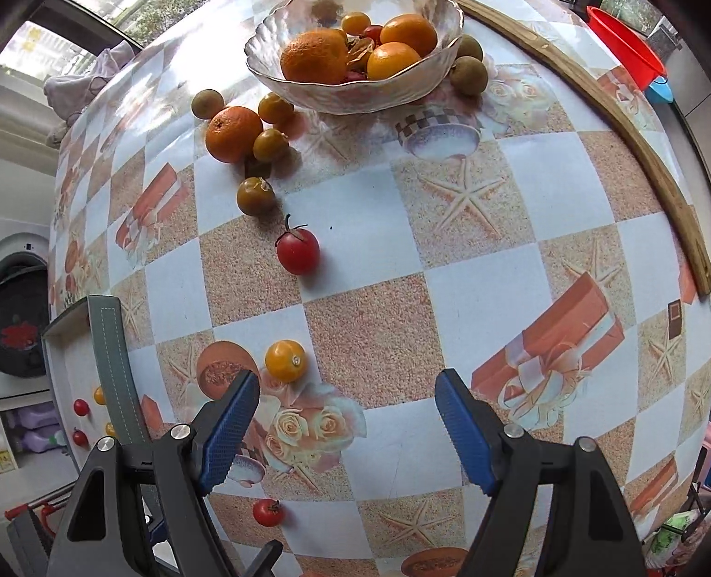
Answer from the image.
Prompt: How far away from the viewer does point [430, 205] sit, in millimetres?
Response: 141

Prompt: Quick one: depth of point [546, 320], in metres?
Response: 0.125

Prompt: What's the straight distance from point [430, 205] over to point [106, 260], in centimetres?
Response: 28.8

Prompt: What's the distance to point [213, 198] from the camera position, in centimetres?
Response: 17.0

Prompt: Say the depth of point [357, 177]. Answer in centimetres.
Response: 15.0

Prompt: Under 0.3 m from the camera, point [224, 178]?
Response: Yes

